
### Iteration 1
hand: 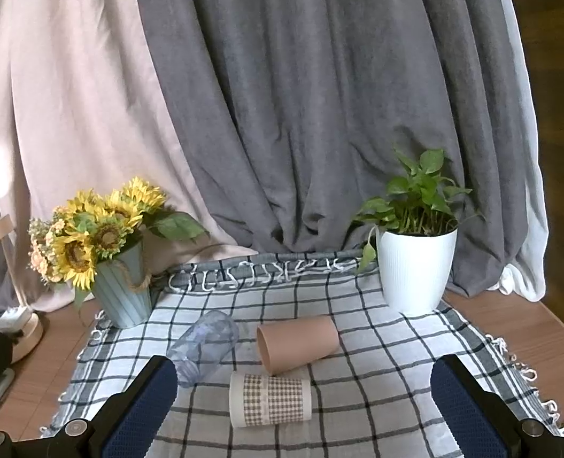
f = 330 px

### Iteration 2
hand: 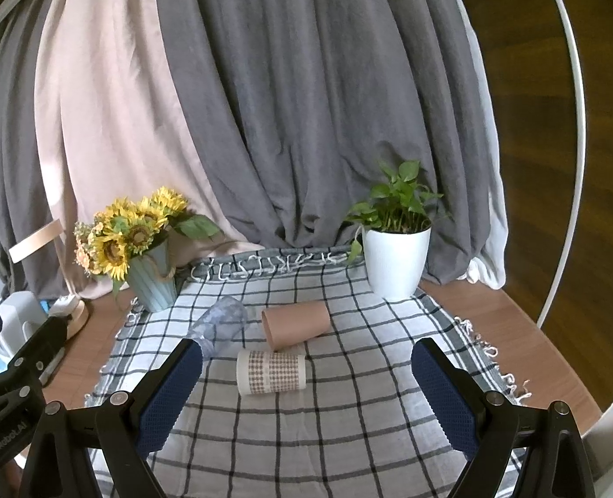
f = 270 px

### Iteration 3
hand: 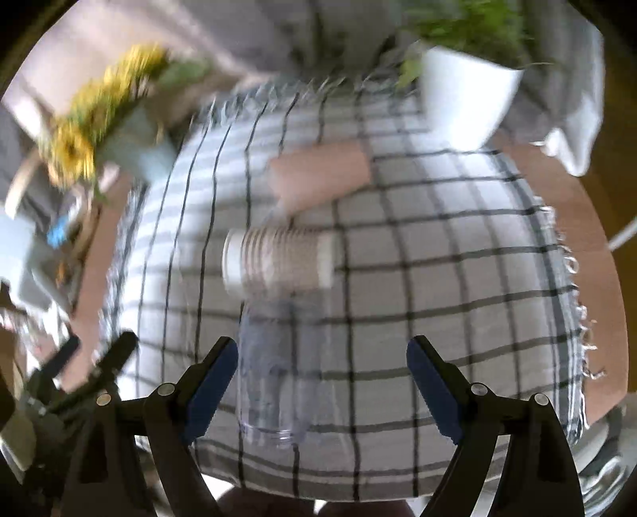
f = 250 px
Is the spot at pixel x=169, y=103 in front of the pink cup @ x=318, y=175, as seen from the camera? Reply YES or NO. NO
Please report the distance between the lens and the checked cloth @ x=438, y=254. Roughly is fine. 9 inches
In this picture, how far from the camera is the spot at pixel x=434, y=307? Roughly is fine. 9 inches
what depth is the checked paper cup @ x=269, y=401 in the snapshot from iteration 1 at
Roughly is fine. 13 inches
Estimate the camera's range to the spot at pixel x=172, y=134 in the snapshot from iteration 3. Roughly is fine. 16 inches
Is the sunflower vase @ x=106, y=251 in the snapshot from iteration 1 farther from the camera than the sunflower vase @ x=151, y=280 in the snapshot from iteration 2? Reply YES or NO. NO
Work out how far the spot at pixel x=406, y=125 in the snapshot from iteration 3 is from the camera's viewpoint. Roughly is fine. 12 inches
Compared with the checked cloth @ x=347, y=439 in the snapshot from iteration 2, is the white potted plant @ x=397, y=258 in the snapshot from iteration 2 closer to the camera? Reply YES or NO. NO
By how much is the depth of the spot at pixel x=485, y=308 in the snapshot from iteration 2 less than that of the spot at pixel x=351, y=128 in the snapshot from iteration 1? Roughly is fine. 6 inches
